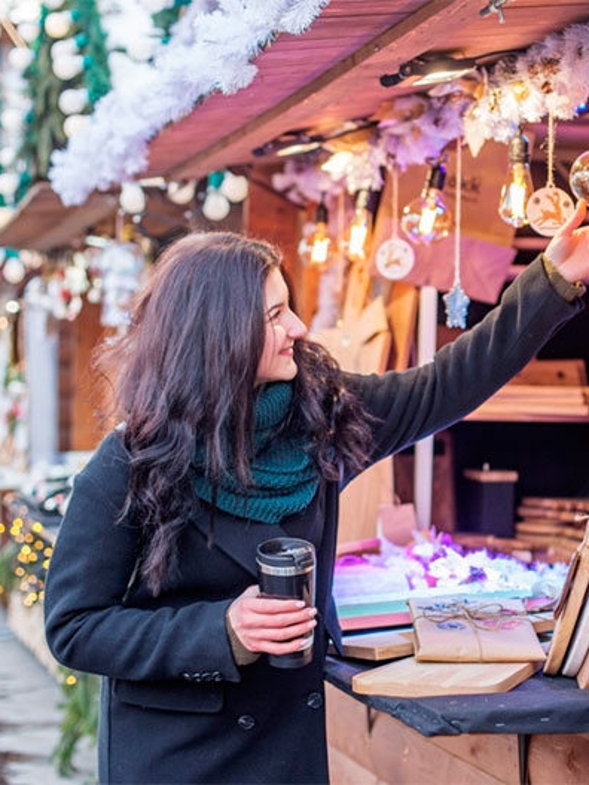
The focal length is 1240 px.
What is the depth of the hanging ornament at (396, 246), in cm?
429.3
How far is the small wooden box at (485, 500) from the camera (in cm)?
521.9
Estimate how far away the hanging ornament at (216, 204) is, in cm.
543.0
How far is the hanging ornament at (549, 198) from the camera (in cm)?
327.1
